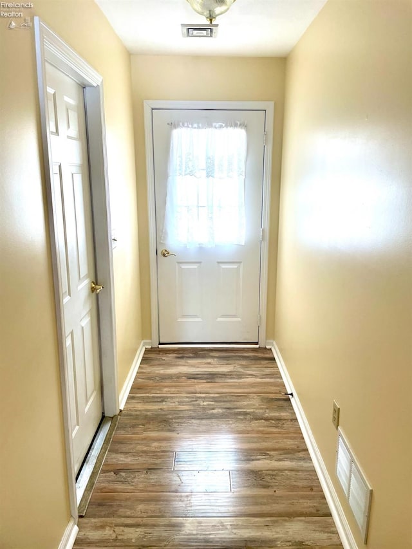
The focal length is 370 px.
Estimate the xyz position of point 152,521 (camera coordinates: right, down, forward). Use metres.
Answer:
(-0.24, 1.13, 1.71)

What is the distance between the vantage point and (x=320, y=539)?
163 centimetres

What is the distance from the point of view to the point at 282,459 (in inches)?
82.4

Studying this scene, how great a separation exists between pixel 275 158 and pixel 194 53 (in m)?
1.01

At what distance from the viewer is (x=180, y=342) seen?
3.50 meters

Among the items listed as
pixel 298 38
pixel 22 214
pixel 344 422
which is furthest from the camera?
pixel 298 38

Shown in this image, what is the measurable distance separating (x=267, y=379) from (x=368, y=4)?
2.41m

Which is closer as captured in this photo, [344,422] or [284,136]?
[344,422]

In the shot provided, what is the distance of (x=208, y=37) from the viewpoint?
2457 millimetres

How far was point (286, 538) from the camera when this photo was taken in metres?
1.63

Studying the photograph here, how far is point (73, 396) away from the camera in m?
1.90

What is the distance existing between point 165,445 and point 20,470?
1158mm

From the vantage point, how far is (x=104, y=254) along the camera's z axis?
224cm

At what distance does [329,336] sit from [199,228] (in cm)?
164

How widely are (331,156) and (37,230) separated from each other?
4.57ft

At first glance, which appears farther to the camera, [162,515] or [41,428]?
[162,515]

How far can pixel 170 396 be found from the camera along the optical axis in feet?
8.90

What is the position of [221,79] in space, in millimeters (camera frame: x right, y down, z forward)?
(120, -1545, 2965)

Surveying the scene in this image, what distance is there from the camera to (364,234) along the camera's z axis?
4.74 feet

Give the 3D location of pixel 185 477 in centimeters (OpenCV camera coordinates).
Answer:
(-11, 107, 197)

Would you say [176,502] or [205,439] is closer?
[176,502]

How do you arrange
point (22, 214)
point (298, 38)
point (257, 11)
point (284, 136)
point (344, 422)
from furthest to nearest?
1. point (284, 136)
2. point (298, 38)
3. point (257, 11)
4. point (344, 422)
5. point (22, 214)

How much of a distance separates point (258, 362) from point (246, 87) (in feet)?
7.43
